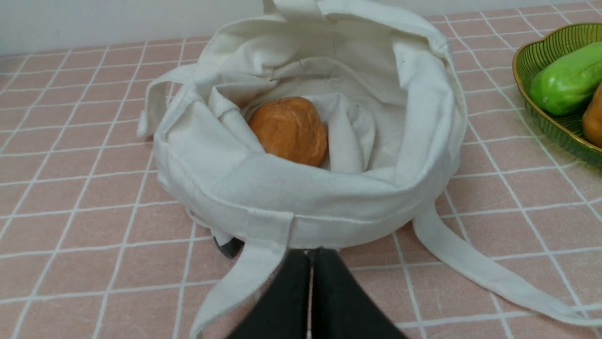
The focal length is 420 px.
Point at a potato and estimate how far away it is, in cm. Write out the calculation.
Pixel: (289, 129)
Opposite edges: (252, 115), (328, 139)
Span in the image = √((328 − 252)² + (139 − 115)²) = 80 px
Real span ≈ 5.9 cm
Depth = focal length × real span ÷ span in the image = 420 × 5.9 ÷ 80 = 31.0 cm
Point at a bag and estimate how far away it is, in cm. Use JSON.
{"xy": [244, 188], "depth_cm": 21.7}
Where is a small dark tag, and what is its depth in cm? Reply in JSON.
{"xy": [229, 246], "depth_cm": 28.5}
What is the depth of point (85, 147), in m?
0.388
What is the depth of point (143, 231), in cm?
31.2
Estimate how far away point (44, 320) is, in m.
0.262
